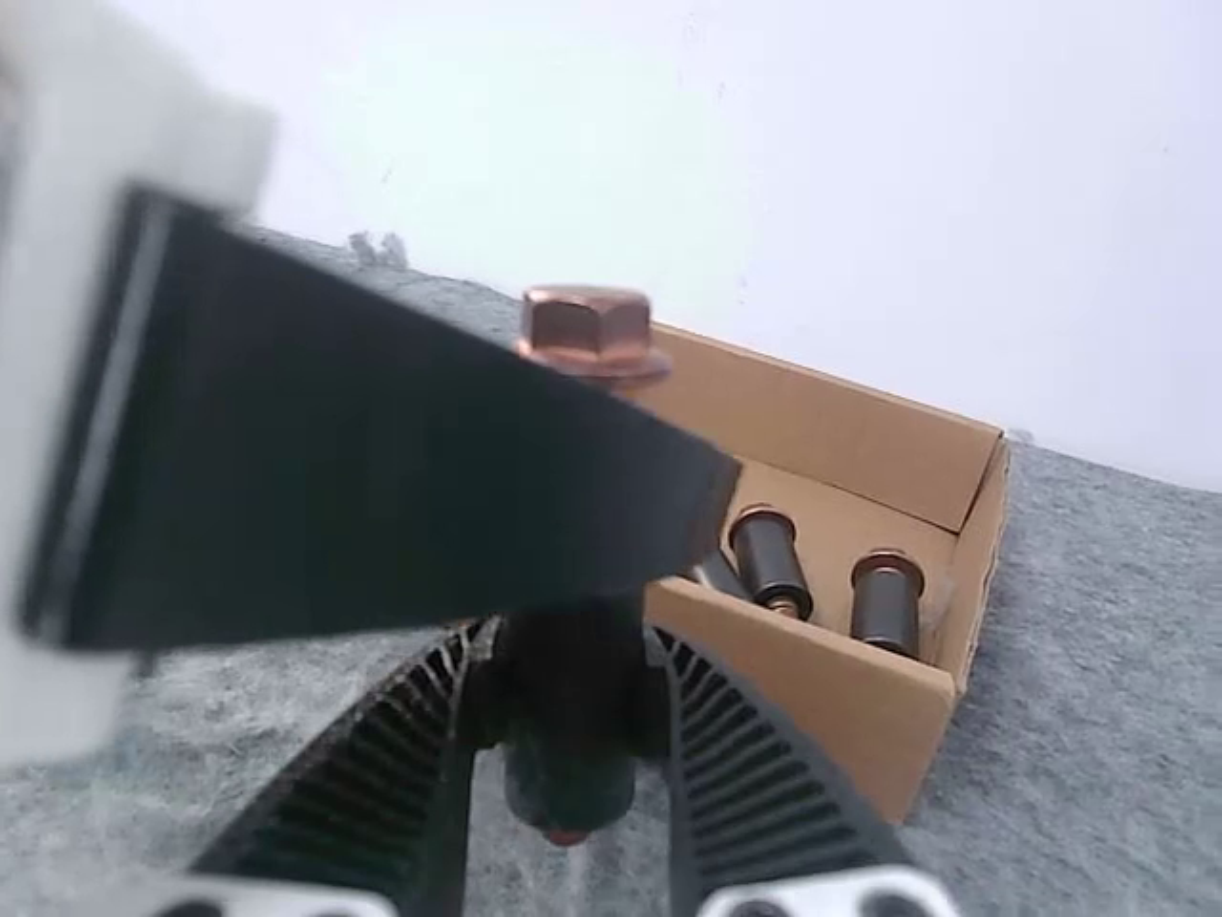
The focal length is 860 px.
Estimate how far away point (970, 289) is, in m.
0.403
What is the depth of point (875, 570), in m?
0.266
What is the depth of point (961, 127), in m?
0.375
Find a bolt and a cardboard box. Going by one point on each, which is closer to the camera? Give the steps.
Bolt: at (592, 333), depth: about 10.2 cm
Cardboard box: at (871, 469), depth: about 33.4 cm
Compare the depths: 10.2 < 33.4
Closer to the camera: bolt
